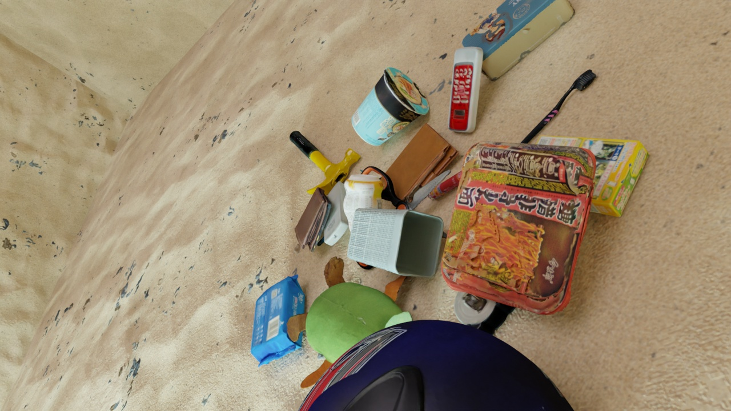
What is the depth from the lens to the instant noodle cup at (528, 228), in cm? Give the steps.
Edges: (534, 144), (500, 303)
True span across the view ≈ 19.1 cm
Apparent span = √((534 − 500)² + (303 − 144)²) = 163 px
Focal length ≈ 520 px
Depth = focal length × true span ÷ apparent span = 520 × 19.1 ÷ 163 = 60.9 cm
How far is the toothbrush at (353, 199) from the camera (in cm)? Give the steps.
Edges: (321, 238), (383, 187)
True span across the view ≈ 15.0 cm
Apparent span = √((383 − 321)² + (238 − 187)²) = 80 px
Depth = focal length × true span ÷ apparent span = 520 × 15.0 ÷ 80 = 97.5 cm
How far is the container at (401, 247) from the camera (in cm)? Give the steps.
Edges: (348, 244), (441, 244)
True span across the view ≈ 13.7 cm
Apparent span = 441 − 348 = 93 px
Depth = focal length × true span ÷ apparent span = 520 × 13.7 ÷ 93 = 76.6 cm
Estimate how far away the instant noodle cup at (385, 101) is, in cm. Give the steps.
Edges: (353, 128), (416, 84)
True span across the view ≈ 14.5 cm
Apparent span = √((416 − 353)² + (128 − 84)²) = 77 px
Depth = focal length × true span ÷ apparent span = 520 × 14.5 ÷ 77 = 97.9 cm
